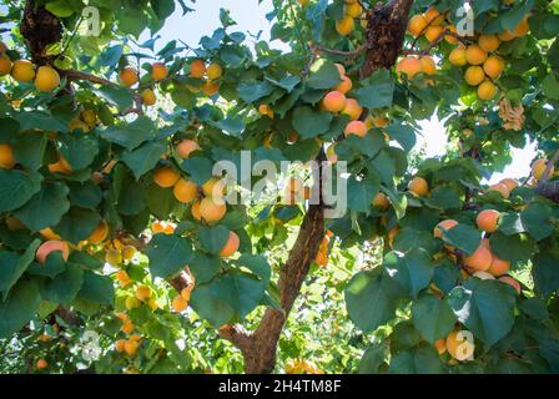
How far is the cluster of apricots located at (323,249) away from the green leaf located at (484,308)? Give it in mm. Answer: 769 millimetres
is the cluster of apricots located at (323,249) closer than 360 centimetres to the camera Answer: Yep.
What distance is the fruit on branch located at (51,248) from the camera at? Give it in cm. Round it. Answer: 112 centimetres.
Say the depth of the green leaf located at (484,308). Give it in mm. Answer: The camera is 1097 millimetres from the green leaf located at (484,308).
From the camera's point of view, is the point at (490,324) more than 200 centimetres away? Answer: Nope.
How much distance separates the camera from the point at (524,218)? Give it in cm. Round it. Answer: It's roughly 119 centimetres from the lens.
